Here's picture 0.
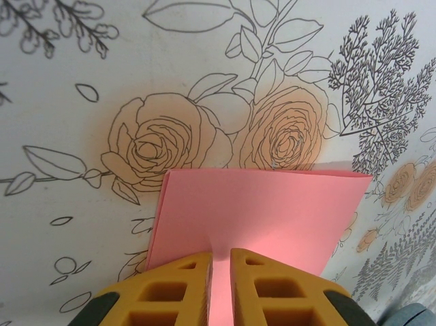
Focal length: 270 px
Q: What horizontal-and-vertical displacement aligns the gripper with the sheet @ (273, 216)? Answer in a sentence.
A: Adjust 0.019 metres right and 0.011 metres up.
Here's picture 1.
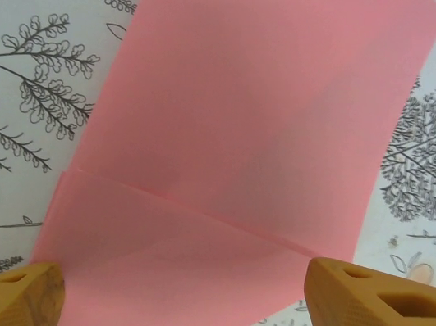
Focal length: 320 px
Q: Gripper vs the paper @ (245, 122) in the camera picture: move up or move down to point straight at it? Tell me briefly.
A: Direction: up.
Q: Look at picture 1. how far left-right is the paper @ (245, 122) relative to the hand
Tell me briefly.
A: Just about 0.020 metres right.
